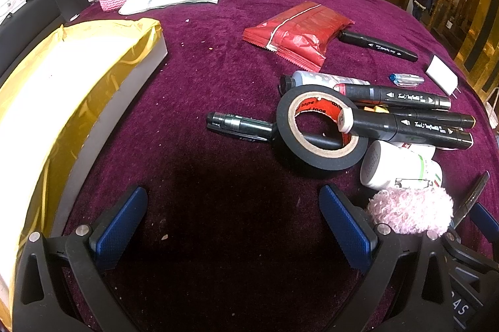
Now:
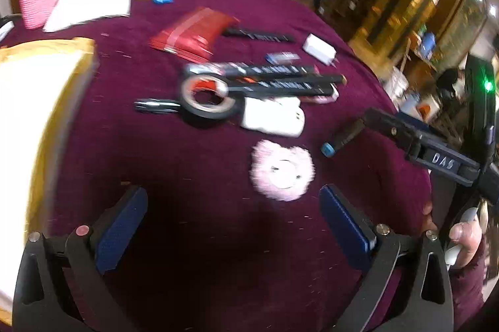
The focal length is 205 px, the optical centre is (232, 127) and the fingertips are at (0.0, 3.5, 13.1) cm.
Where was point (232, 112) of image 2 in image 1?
[354, 159]
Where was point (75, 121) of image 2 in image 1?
[120, 128]
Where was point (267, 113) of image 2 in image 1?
[404, 169]
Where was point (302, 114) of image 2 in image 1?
[441, 175]
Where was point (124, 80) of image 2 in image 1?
[200, 80]
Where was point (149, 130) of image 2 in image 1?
[222, 164]
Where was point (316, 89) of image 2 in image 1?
[457, 137]
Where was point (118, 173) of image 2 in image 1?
[162, 221]
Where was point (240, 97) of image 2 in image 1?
[365, 136]
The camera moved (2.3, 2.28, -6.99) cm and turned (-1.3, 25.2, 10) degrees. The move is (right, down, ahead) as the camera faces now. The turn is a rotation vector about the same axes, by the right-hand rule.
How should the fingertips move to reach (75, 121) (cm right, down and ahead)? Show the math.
Match in image 1: (120, 128)
Lens distortion: too large to triangulate
Depth by eye ≈ 16.0 cm
Right of the camera ≈ -15.7 cm
Down from the camera ≈ -0.6 cm
Offset = (right, down, depth) - fingertips = (-15.7, -0.6, 16.0) - (0.0, 3.5, 13.1) = (-15.7, -4.1, 2.9) cm
Between the fingers? no
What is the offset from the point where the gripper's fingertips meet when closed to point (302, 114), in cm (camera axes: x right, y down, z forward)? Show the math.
Match in image 1: (441, 175)
Lens distortion: too large to triangulate
Depth by eye ≈ 19.7 cm
Right of the camera ≈ 7.0 cm
Down from the camera ≈ -1.3 cm
Offset = (right, down, depth) - fingertips = (7.0, -1.3, 19.7) - (0.0, 3.5, 13.1) = (7.0, -4.8, 6.6) cm
Between the fingers? no
